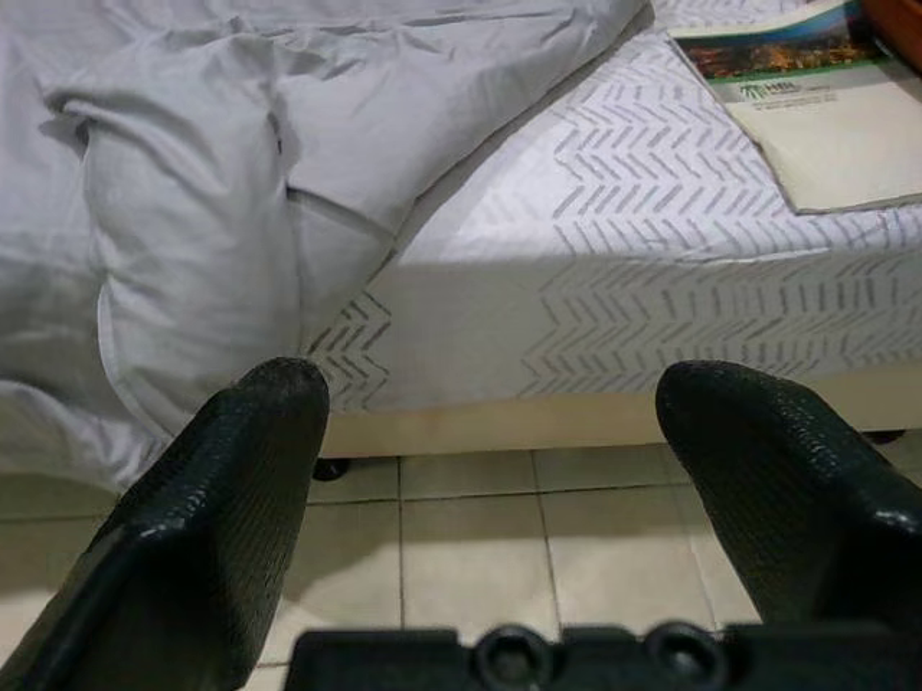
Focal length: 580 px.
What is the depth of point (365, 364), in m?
0.505
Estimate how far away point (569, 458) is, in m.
0.809
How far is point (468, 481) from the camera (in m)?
0.786
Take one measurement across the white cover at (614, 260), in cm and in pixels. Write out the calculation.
Actual size ≈ 31.8 cm
Opposite edges: (598, 64), (626, 390)
Size in the image = √((626 − 598)² + (390 − 64)²) = 327 px
